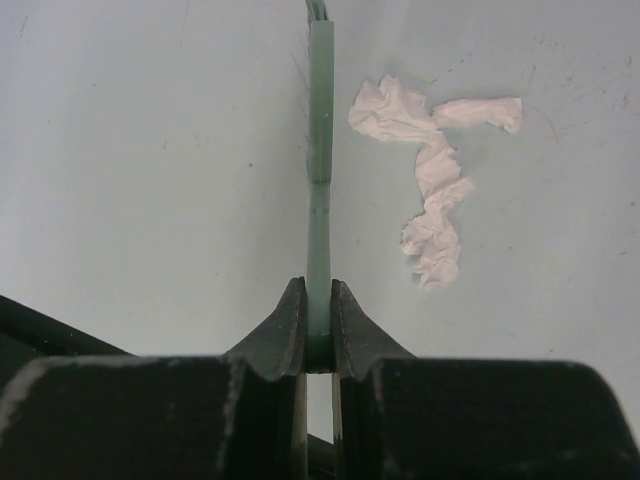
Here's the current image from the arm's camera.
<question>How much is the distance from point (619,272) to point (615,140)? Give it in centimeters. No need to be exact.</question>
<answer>13 centimeters</answer>
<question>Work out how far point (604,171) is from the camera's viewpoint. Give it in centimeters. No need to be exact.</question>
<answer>38 centimeters</answer>
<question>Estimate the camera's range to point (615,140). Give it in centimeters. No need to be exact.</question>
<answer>38 centimeters</answer>
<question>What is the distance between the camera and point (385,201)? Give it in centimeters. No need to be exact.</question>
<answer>41 centimeters</answer>
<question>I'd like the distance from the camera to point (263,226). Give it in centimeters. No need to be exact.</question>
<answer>43 centimeters</answer>
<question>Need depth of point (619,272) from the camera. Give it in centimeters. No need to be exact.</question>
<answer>38 centimeters</answer>
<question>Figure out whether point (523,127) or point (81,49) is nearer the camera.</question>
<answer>Point (523,127)</answer>
